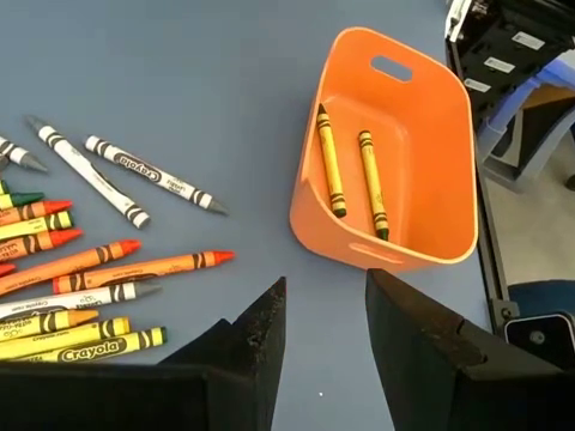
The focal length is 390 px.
- the orange tray at [422, 143] depth estimate: 29.6 centimeters
- the crayons at [0, 253] distance from lens: 18.0 centimeters
- lens-to-point [337, 153] distance: 28.4 centimeters
- straight-line distance the orange tray at [422, 143] to the crayons at [0, 253]: 27.5 centimeters
- point [234, 338] camera distance: 6.5 centimeters
- front-most of point [427, 382], point [217, 268]: point [427, 382]
- distance from camera to point [0, 234]: 18.3 centimeters
- point [46, 164] observed depth: 21.1 centimeters
